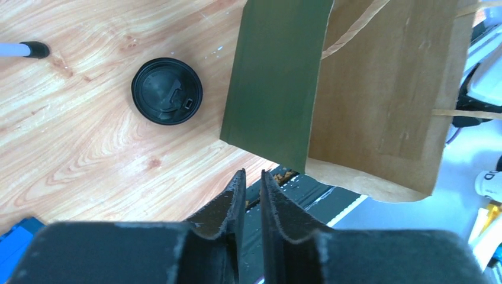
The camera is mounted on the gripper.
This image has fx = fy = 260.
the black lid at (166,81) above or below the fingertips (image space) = above
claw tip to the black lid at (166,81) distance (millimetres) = 263
